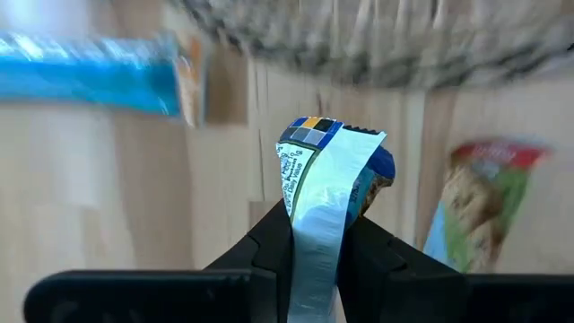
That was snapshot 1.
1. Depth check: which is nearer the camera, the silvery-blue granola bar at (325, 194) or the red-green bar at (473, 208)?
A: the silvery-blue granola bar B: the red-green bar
A
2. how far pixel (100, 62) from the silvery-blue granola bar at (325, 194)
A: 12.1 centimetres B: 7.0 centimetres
A
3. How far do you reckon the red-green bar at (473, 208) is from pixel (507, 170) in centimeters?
2.2 centimetres
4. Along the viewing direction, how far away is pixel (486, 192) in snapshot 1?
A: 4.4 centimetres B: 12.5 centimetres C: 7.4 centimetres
B
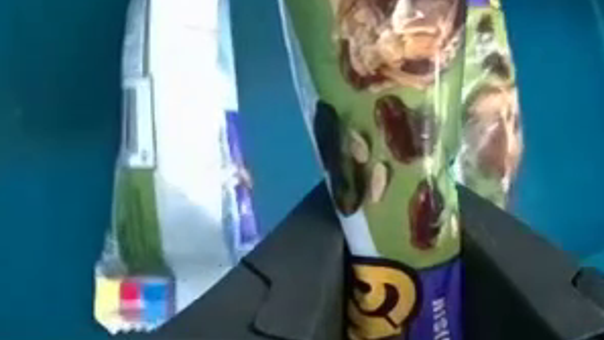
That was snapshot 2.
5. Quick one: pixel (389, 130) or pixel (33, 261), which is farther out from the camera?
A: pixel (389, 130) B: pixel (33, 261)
B
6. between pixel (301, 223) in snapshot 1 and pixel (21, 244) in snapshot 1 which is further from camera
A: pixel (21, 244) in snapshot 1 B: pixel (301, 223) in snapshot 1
A
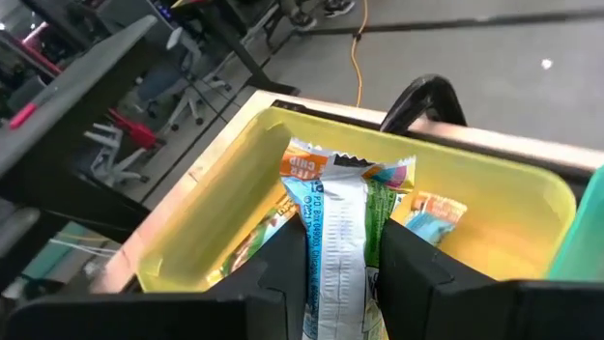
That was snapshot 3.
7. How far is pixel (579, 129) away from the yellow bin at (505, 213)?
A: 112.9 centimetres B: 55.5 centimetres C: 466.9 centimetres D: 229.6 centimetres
A
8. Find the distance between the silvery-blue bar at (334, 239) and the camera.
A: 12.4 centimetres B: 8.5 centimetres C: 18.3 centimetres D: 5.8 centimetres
B
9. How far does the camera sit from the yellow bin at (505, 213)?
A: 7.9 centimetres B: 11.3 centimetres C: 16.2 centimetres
C
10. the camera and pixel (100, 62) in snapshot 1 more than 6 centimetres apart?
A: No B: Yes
B
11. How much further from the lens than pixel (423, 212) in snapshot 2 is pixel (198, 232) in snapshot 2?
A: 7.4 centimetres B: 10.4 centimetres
A
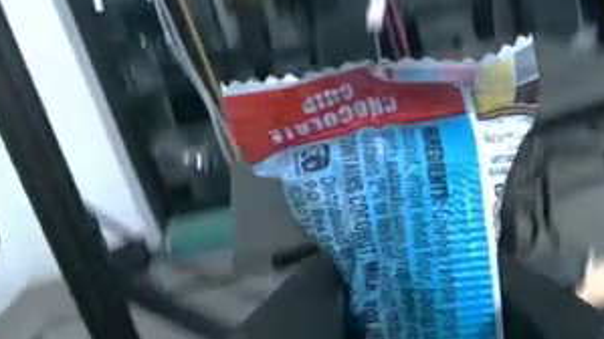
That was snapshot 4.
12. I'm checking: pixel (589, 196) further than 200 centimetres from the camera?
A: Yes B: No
A
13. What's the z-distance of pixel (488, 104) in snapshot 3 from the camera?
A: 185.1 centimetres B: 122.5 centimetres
B
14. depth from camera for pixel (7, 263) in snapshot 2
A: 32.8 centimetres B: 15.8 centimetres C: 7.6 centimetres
B
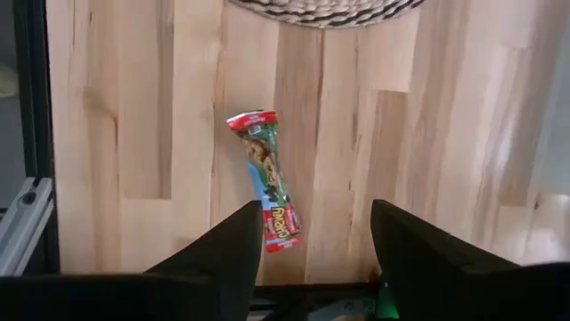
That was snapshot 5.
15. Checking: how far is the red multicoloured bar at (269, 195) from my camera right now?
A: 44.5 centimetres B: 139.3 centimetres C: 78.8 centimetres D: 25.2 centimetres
D
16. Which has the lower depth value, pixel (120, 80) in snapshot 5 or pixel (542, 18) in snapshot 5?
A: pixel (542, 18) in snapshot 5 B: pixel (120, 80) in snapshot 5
B
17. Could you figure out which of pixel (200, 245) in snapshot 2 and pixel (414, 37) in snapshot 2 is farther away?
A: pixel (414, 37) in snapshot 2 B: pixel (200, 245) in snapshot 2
B
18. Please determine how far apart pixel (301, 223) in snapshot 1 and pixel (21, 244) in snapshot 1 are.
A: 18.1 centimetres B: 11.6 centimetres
A
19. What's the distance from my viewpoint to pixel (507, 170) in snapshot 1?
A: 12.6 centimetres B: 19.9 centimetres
A
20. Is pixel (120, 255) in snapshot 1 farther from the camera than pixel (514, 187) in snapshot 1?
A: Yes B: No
A
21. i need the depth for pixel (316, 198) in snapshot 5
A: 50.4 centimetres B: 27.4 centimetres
B
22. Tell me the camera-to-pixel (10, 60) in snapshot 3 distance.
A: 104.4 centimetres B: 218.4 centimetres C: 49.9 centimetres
B
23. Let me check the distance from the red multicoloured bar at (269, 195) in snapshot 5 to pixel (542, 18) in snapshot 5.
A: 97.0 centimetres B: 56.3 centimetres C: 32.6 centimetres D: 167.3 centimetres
C
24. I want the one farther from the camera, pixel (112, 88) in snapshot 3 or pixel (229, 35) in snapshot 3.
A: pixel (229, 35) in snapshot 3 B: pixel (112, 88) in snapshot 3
A
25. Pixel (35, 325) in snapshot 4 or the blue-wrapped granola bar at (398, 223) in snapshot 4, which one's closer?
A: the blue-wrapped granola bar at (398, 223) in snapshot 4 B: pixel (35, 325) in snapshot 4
A
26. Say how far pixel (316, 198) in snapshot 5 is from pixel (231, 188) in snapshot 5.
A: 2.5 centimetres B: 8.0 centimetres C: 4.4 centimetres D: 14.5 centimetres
B
